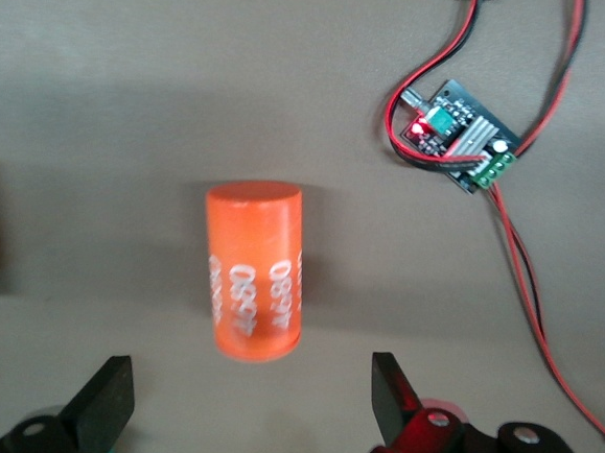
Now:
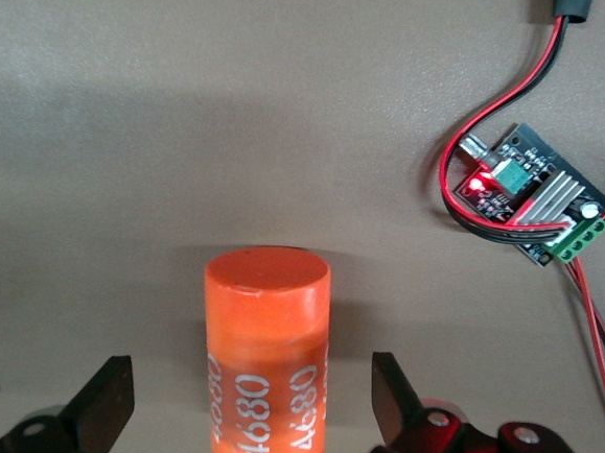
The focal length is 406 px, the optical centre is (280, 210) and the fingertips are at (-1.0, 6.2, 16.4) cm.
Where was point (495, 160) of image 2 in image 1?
[428, 107]
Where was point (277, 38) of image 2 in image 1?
[260, 15]
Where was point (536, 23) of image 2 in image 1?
[461, 0]
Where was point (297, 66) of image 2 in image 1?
[276, 37]
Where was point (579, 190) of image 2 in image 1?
[494, 131]
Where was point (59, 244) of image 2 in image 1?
[92, 182]
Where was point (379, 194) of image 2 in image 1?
[342, 138]
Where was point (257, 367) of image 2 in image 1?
[246, 259]
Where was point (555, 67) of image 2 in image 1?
[476, 34]
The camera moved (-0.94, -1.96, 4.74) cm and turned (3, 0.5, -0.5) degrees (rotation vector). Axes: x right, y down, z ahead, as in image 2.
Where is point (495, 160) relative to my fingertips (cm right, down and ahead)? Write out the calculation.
Same point in image 1: (428, 107)
Lens distortion: small
Corrected for the turn = (428, 107) rotated by (-3, -0.5, 0.5) degrees = (423, 131)
Parallax in x = 423 − 495 = -72 px
Pixels from centre = 423 − 280 = 143 px
Depth = (focal length × move right − pixels from centre × move ahead) ÷ parallax = (406 × (-0.94) − 143 × 4.74) ÷ (-72) = (-381.64 − 677.82) ÷ (-72) = -1059.46 ÷ (-72) = 14.7 cm
Right of the camera = (x − centre x) × depth ÷ focal length = (495 − 280) × 14.7 ÷ 406 = 7.8 cm
Down from the camera = (y − centre y) × depth ÷ focal length = (160 − 210) × 14.7 ÷ 406 = -1.8 cm
From the fingertips = (right, down, depth) − fingertips = (7.8, -1.8, 14.7) − (-1.0, 6.2, 16.4) = (8.8, -8.0, -1.7) cm
Between the fingers? no
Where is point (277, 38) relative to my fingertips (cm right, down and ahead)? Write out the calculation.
Same point in image 1: (260, 15)
Lens distortion: small
Corrected for the turn = (260, 15) rotated by (-3, -0.5, 0.5) degrees = (259, 40)
Parallax in x = 259 − 277 = -18 px
Pixels from centre = 259 − 280 = -21 px
Depth = (focal length × move right − pixels from centre × move ahead) ÷ parallax = (406 × (-0.94) − (-21) × 4.74) ÷ (-18) = (-381.64 − (-99.54)) ÷ (-18) = -282.1 ÷ (-18) = 15.7 cm
Right of the camera = (x − centre x) × depth ÷ focal length = (277 − 280) × 15.7 ÷ 406 = -0.1 cm
Down from the camera = (y − centre y) × depth ÷ focal length = (38 − 210) × 15.7 ÷ 406 = -6.7 cm
From the fingertips = (right, down, depth) − fingertips = (-0.1, -6.7, 15.7) − (-1.0, 6.2, 16.4) = (0.9, -12.9, -0.7) cm
Between the fingers? no
